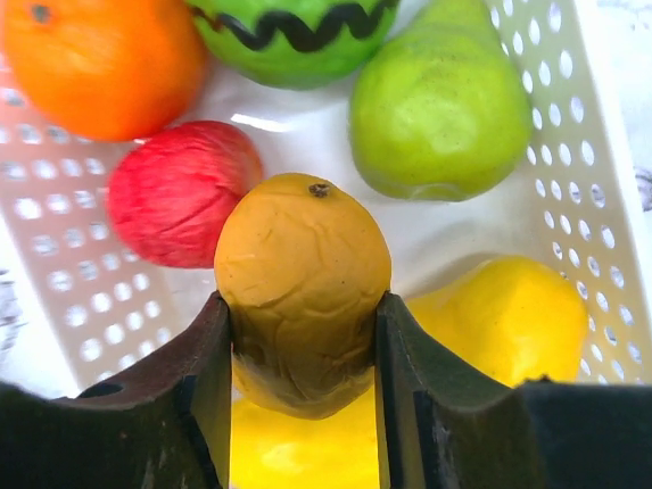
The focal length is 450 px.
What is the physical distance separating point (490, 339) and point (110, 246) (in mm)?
170

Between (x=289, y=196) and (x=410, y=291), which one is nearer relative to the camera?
(x=289, y=196)

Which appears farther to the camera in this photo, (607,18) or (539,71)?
(607,18)

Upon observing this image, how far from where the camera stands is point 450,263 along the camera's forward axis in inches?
8.84

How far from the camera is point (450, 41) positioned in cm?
15.6

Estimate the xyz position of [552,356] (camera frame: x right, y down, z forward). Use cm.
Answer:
(8.6, 4.3, 16.6)

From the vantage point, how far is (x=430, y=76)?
5.92 inches

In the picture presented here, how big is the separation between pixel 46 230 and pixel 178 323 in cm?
8.7

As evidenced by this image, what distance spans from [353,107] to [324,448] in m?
0.145

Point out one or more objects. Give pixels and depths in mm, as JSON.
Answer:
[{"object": "red fruit", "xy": [179, 191], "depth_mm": 170}, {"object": "dull yellow-orange fruit", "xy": [300, 276], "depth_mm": 118}, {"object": "striped green ball", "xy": [293, 23], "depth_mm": 142}, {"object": "white tray", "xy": [605, 220], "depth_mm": 146}, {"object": "green pear", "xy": [440, 101], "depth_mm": 150}]

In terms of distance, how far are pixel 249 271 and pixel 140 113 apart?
9.3cm

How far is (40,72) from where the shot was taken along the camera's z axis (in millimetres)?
158

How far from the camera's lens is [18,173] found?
170 mm

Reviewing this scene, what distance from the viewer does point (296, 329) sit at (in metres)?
0.121

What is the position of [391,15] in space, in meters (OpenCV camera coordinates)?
(0.024, -0.082, 0.159)

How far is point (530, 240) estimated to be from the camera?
0.215 m

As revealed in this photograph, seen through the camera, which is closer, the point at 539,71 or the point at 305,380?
the point at 305,380

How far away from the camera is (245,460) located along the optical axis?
199 mm
